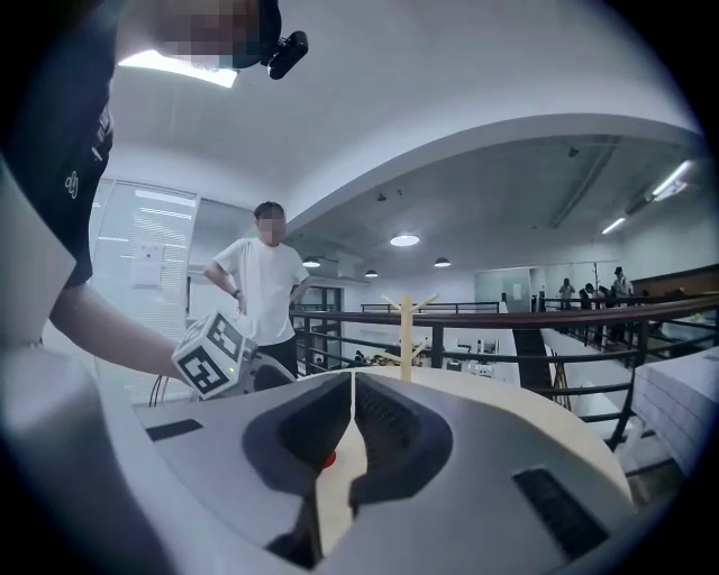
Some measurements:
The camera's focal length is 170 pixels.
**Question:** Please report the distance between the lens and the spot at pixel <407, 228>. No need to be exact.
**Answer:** About 4481 mm

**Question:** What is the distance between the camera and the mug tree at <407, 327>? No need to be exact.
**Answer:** About 301 mm

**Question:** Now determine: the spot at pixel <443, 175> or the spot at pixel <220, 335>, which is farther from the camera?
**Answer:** The spot at pixel <443, 175>

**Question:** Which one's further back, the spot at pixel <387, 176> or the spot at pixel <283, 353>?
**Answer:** The spot at pixel <387, 176>

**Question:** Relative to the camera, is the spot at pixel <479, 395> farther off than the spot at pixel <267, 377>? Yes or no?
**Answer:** Yes

